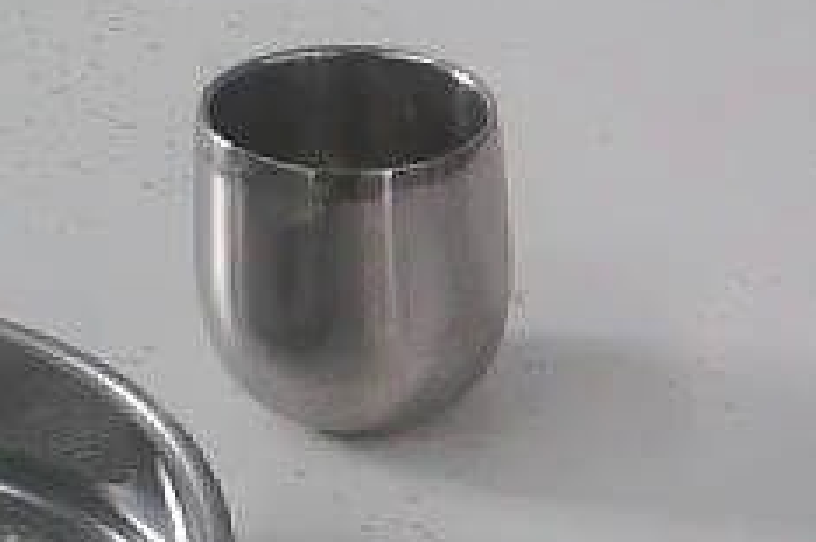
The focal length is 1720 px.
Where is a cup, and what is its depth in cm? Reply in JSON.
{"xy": [355, 243], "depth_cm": 36.8}
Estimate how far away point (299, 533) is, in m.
0.381
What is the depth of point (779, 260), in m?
0.493
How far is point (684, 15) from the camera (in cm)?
63.2
